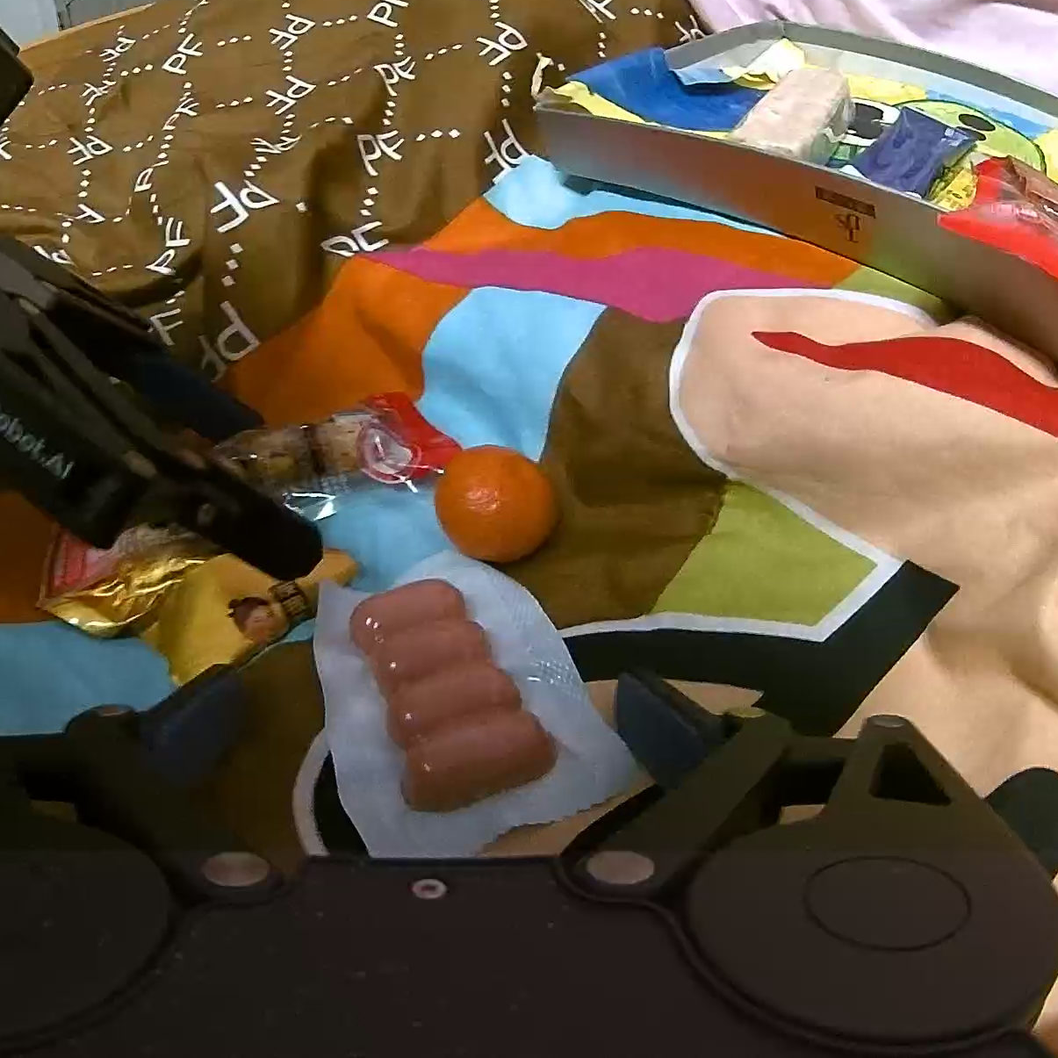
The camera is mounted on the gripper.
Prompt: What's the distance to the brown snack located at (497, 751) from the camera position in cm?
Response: 12.7 cm

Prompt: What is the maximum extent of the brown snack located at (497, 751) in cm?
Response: 3.1 cm

